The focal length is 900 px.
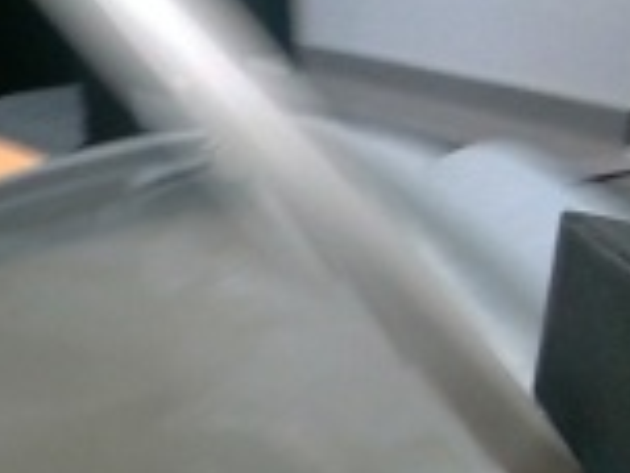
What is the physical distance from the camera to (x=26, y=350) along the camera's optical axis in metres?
0.23

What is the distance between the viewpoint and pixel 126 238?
24.6cm

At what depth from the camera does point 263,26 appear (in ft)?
6.14

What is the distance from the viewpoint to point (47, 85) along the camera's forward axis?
1712 millimetres

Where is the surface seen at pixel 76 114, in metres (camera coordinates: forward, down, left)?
(1.759, -0.247, 0.479)

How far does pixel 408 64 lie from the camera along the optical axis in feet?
6.46

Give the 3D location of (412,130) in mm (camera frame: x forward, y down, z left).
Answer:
(1891, -215, -185)

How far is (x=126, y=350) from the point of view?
24.1 cm

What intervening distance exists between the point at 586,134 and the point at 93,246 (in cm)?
175.1

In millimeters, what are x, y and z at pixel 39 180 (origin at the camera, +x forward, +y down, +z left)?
(235, -15, 74)

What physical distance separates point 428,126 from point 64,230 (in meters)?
1.70

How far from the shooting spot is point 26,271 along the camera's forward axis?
0.776 ft

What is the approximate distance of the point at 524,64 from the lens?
1866 mm

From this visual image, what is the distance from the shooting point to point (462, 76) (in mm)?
1932
